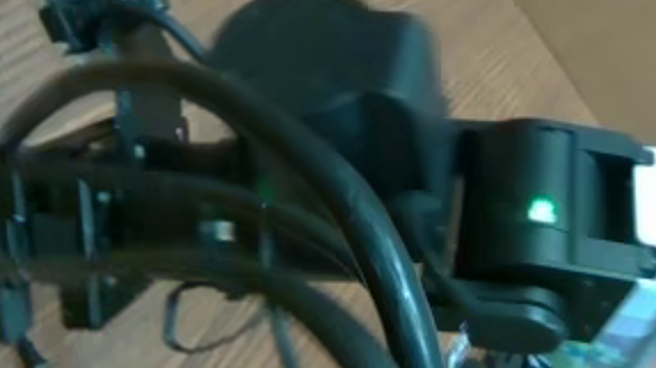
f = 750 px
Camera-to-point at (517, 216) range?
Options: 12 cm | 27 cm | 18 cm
27 cm
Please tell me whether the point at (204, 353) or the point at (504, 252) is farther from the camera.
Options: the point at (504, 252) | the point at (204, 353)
the point at (204, 353)
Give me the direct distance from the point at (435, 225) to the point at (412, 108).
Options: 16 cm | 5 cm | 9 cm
5 cm
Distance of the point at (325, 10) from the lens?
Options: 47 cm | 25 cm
25 cm
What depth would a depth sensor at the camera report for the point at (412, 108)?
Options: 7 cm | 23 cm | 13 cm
23 cm
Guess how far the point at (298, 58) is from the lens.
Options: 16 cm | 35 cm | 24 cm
24 cm
